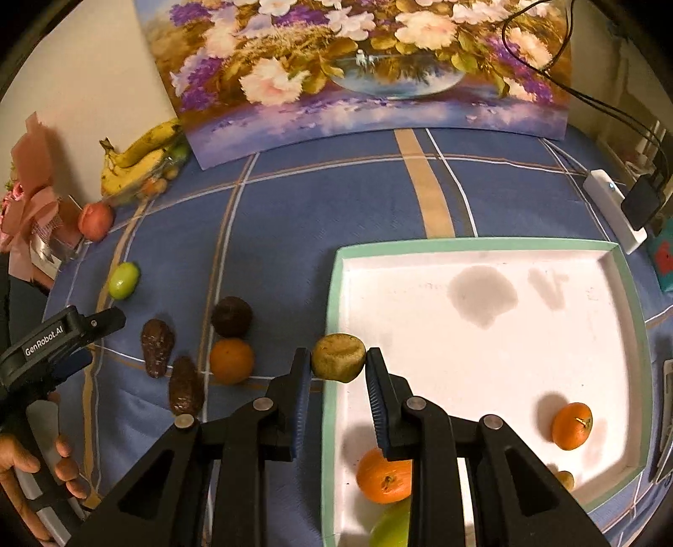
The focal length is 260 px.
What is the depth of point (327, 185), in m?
0.254
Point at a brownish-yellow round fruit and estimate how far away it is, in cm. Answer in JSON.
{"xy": [337, 358], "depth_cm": 10.8}
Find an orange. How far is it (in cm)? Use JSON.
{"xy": [232, 360], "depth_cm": 16.9}
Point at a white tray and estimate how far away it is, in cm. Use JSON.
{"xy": [333, 295], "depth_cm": 17.2}
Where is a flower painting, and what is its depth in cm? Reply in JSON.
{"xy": [362, 68], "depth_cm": 22.3}
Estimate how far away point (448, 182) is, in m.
0.224
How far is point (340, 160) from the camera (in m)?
0.271
